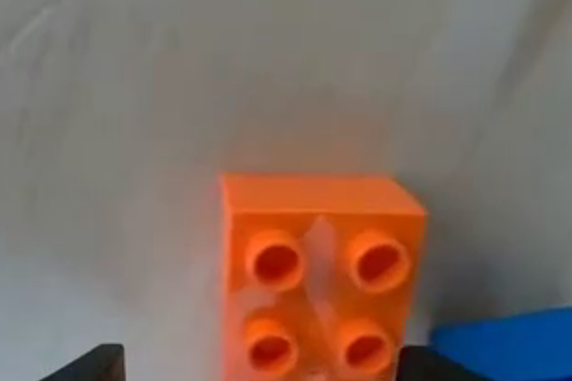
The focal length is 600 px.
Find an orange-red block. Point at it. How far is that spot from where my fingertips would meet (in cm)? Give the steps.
Where the fingertips would meet: pixel (272, 376), depth ≈ 11.0 cm
Orange-red block: pixel (326, 232), depth ≈ 9.4 cm
Forward = object depth − fingertip depth = 9.4 − 11.0 = -1.6 cm
Right of the fingertips ≈ 0.7 cm
Down from the fingertips ≈ -2.5 cm
Total distance = √(forward² + right² + down²) = √((-1.6)² + 0.7² + (-2.5)²) = 3.0 cm
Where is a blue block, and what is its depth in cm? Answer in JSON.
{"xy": [552, 352], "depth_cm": 11.3}
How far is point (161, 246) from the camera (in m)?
0.122
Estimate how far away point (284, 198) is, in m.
0.100
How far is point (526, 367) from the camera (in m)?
0.111
